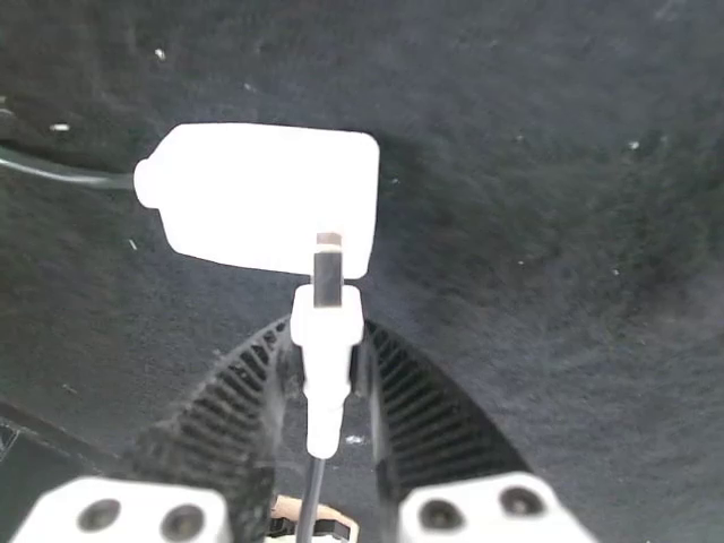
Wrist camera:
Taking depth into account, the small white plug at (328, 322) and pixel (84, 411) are 155 mm apart.
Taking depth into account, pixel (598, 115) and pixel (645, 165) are 17 mm apart.
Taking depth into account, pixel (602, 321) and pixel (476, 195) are 58 mm apart.
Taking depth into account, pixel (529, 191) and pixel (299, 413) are 125 mm apart.
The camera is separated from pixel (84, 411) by 214 mm.
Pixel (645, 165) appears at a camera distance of 114 mm.
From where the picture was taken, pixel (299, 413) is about 199 mm away.
